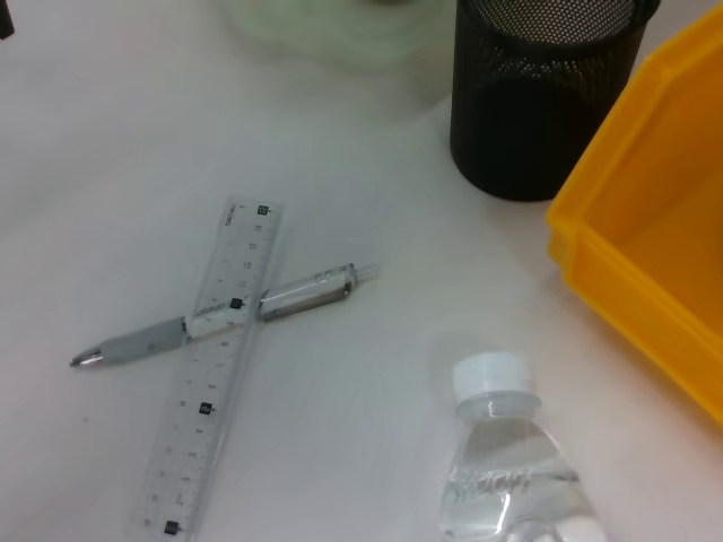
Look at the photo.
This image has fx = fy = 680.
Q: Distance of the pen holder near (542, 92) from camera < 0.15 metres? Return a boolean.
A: False
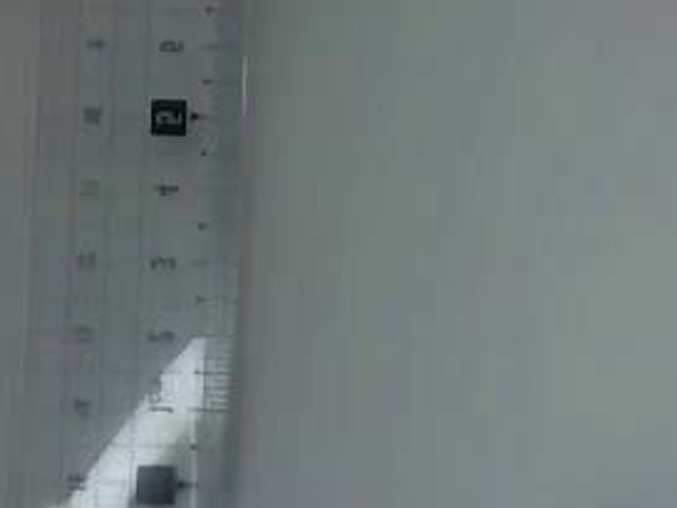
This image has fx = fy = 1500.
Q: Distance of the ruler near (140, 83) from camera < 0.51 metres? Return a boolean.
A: True
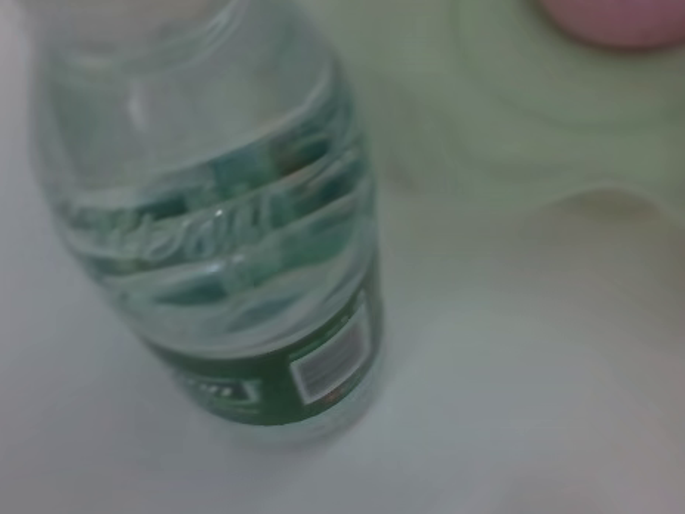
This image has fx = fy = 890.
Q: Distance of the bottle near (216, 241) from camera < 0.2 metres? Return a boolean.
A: True
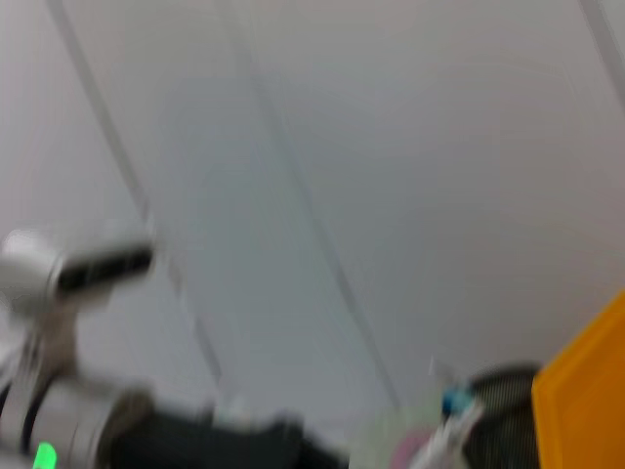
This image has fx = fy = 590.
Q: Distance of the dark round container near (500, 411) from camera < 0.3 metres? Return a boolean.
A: False
